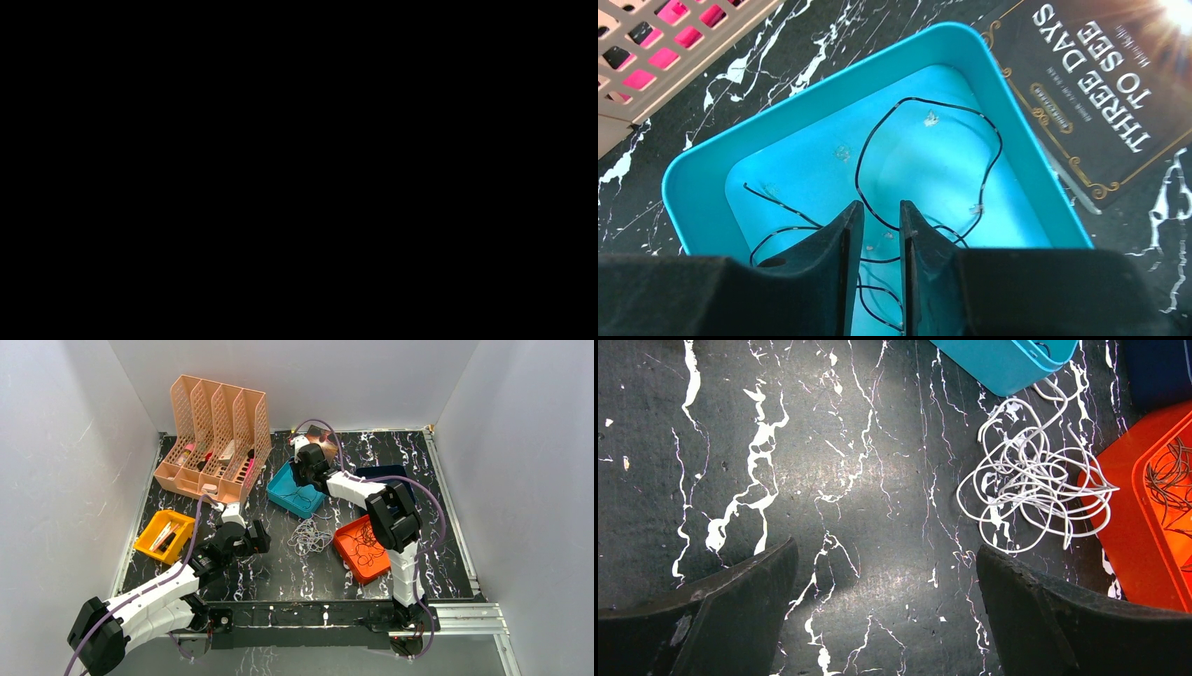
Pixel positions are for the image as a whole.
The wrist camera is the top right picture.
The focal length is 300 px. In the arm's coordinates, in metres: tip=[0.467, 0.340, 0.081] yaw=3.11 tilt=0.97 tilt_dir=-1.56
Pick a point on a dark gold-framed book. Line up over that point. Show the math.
Dark gold-framed book: pixel (1102, 91)
Spot straight below the gripper: (887, 205)
Offset right in the image ≈ 0.141 m
Offset up in the image ≈ 0.072 m
Image right, in the arm's axes = (cos(yaw), sin(yaw)) = (cos(3.11), sin(3.11)) = (-1.000, 0.032)
Image up, in the arm's axes = (-sin(yaw), cos(yaw)) = (-0.032, -1.000)
Move = offset right × image right + offset up × image up = 0.141 × (-1.000, 0.032) + 0.072 × (-0.032, -1.000) = (-0.143, -0.067) m
New position = tip + move = (0.467, 0.340) + (-0.143, -0.067) = (0.324, 0.273) m
Length of the move = √((-0.143)² + (-0.067)²) = 0.158 m
Lined up before moving (within 0.02 m)? 0.158 ≥ 0.02, so no
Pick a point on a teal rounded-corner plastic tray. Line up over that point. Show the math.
Teal rounded-corner plastic tray: pixel (696, 189)
Spot straight below the gripper: (887, 205)
Offset right in the image ≈ -0.108 m
Offset up in the image ≈ 0.011 m
Image right, in the arm's axes = (cos(yaw), sin(yaw)) = (cos(3.11), sin(3.11)) = (-1.000, 0.032)
Image up, in the arm's axes = (-sin(yaw), cos(yaw)) = (-0.032, -1.000)
Move = offset right × image right + offset up × image up = -0.108 × (-1.000, 0.032) + 0.011 × (-0.032, -1.000) = (0.108, -0.014) m
New position = tip + move = (0.467, 0.340) + (0.108, -0.014) = (0.575, 0.326) m
Length of the move = √(0.108² + (-0.014)²) = 0.109 m
Lined up before moving (within 0.02 m)? 0.109 ≥ 0.02, so no
